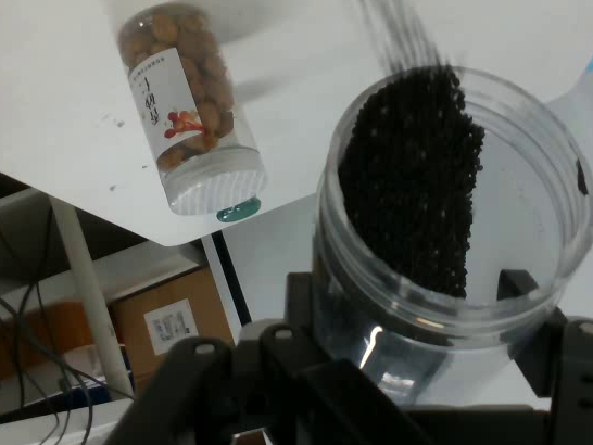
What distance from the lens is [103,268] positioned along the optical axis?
1.357 metres

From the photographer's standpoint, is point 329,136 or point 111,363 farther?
point 111,363

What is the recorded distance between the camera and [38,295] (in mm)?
1334

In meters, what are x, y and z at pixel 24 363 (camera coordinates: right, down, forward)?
(-0.548, 0.284, 1.348)

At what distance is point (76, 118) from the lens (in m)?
0.511

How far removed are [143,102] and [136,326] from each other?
1143mm

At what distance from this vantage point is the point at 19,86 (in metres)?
0.446

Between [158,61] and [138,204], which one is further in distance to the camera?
[138,204]

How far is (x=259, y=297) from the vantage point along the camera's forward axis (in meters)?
1.119

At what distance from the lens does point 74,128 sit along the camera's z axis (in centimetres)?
52.4

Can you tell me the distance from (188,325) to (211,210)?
106.9cm

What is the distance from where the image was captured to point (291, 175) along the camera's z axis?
81.0 centimetres

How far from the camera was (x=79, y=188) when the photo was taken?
635 millimetres

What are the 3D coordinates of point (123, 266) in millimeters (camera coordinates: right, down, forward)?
(-353, 90, 1350)

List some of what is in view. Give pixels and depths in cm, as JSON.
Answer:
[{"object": "nut jar", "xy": [186, 116], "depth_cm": 39.6}]

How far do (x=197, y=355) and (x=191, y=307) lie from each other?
1357 millimetres

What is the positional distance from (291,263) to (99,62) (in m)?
0.691

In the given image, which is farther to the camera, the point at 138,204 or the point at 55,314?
the point at 55,314
